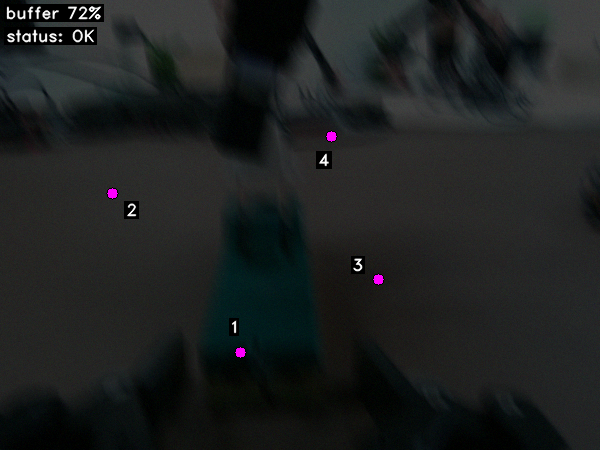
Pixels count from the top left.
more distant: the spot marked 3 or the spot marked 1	spot marked 3
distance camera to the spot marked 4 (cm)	54.9
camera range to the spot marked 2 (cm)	36.2
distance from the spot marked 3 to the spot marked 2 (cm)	28.6
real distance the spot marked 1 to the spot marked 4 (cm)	46.4
